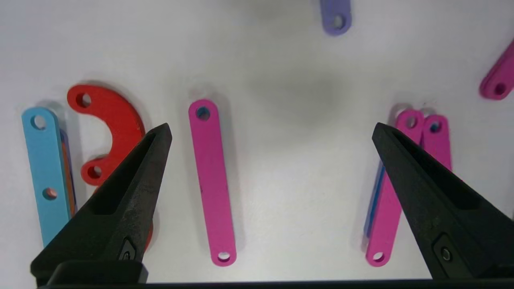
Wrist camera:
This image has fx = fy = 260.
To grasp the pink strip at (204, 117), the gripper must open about 20 millimeters.
